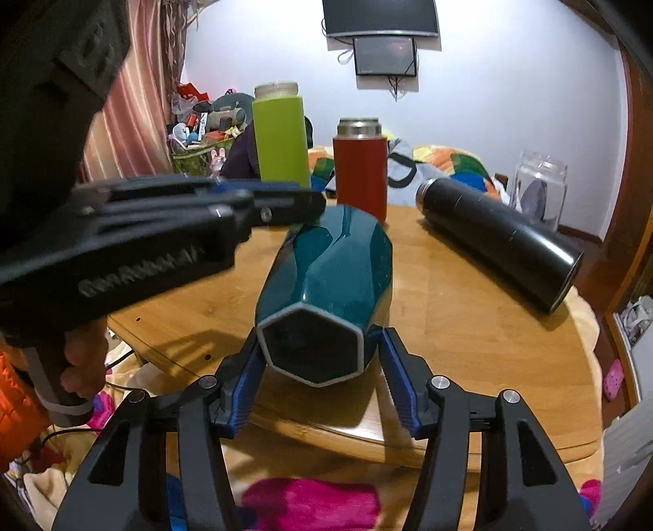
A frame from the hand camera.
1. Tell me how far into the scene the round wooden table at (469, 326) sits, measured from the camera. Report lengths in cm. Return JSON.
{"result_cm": 16}
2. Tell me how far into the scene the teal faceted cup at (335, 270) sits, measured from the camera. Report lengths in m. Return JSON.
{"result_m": 0.10}
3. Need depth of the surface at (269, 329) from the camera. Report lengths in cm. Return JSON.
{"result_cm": 9}
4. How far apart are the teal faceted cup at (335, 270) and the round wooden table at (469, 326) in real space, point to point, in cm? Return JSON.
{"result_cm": 13}
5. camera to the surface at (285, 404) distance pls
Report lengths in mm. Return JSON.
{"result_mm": 125}
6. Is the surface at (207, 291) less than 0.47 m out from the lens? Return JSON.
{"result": true}
